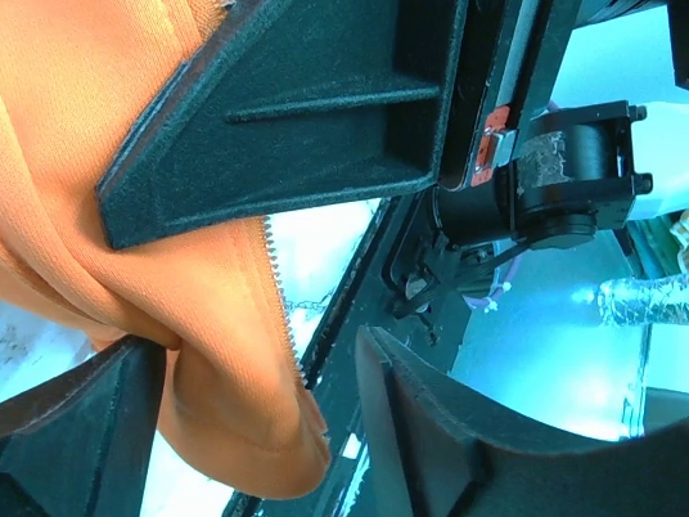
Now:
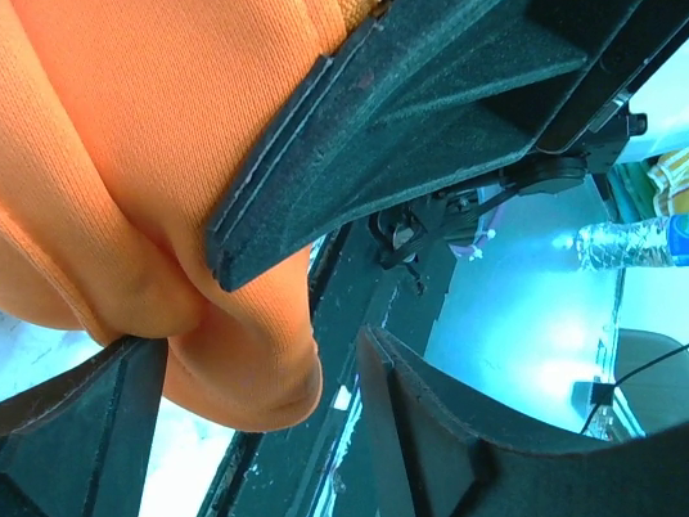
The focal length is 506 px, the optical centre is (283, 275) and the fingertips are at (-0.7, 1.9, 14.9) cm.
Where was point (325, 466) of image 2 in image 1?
[332, 515]
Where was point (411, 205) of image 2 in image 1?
[425, 257]
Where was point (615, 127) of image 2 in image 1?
[616, 186]
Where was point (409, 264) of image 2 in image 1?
[422, 314]
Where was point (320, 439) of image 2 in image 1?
[328, 487]
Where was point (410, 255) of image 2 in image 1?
[423, 305]
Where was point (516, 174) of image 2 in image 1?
[525, 229]
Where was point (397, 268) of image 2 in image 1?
[410, 317]
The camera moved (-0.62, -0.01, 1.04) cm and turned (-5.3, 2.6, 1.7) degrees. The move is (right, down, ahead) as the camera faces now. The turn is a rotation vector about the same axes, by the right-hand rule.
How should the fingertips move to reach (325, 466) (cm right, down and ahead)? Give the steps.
Match in image 1: (332, 515)
Lens distortion: small
Corrected for the turn = (332, 515) rotated by (5.3, -2.6, -1.7) degrees = (314, 458)
Disparity in x = 314 - 325 = -11 px
Pixels from centre = 314 - 283 = 31 px
Depth = (focal length × move right - pixels from centre × move ahead) / disparity = (506 × (-0.62) - 31 × 1.04) / (-11) = (-313.72 - 32.24) / (-11) = -345.96 / (-11) = 31.5 cm
Right of the camera = (x - centre x) × depth / focal length = (325 - 283) × 31.5 / 506 = 2.6 cm
Down from the camera = (y - centre y) × depth / focal length = (466 - 275) × 31.5 / 506 = 11.9 cm
Offset = (right, down, depth) - fingertips = (2.6, 11.9, 31.5) - (-0.7, 1.9, 14.9) = (3.3, 10.0, 16.6) cm
Between the fingers? no
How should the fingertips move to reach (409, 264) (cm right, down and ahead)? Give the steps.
Match in image 1: (422, 314)
Lens distortion: small
Corrected for the turn = (422, 314) rotated by (5.3, -2.6, -1.7) degrees = (398, 263)
Disparity in x = 398 - 409 = -11 px
Pixels from centre = 398 - 283 = 115 px
Depth = (focal length × move right - pixels from centre × move ahead) / disparity = (506 × (-0.62) - 115 × 1.04) / (-11) = (-313.72 - 119.6) / (-11) = -433.32 / (-11) = 39.4 cm
Right of the camera = (x - centre x) × depth / focal length = (409 - 283) × 39.4 / 506 = 9.8 cm
Down from the camera = (y - centre y) × depth / focal length = (264 - 275) × 39.4 / 506 = -0.9 cm
Offset = (right, down, depth) - fingertips = (9.8, -0.9, 39.4) - (-0.7, 1.9, 14.9) = (10.5, -2.8, 24.5) cm
Between the fingers? no
